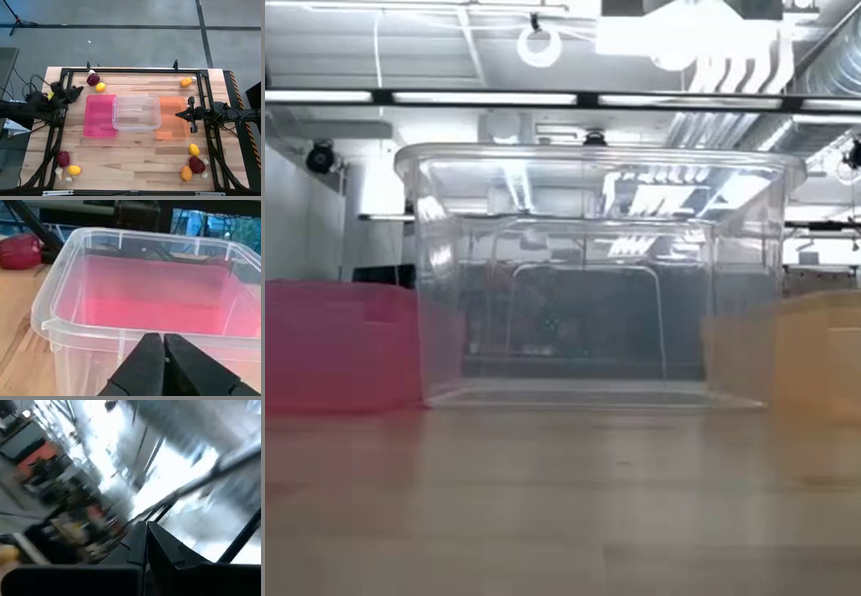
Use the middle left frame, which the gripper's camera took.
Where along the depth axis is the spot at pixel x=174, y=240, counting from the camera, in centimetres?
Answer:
41.9 centimetres
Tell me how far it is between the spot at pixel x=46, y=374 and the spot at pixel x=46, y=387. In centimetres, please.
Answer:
2.4 centimetres
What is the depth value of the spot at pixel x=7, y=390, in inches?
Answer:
14.8 inches
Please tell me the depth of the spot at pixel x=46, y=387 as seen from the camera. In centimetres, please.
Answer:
38.8 centimetres
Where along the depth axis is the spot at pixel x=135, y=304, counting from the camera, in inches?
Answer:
17.2 inches
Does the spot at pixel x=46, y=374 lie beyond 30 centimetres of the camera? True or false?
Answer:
true
